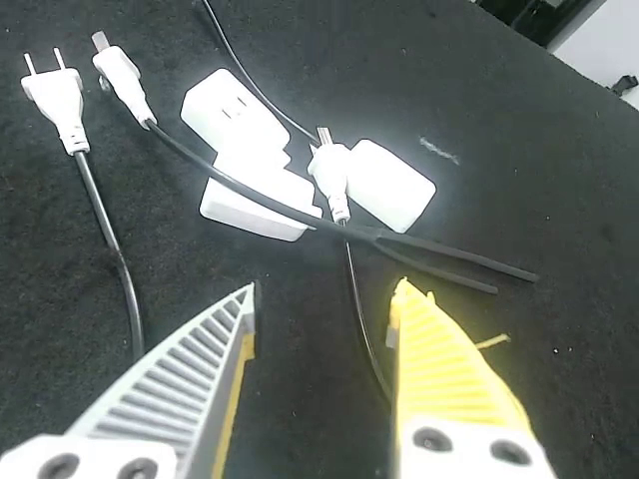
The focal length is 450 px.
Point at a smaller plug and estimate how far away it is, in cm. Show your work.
Pixel: (54, 90)
Edges: (42, 112), (81, 84)
Size in the image = √((81 - 42)² + (112 - 84)²) = 48 px
Actual size ≈ 2.1 cm
Depth = focal length × actual size / size in the image = 450 × 2.1 / 48 = 19.7 cm
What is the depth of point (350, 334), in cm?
20.8
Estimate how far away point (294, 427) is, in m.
0.183
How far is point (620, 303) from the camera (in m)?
0.272
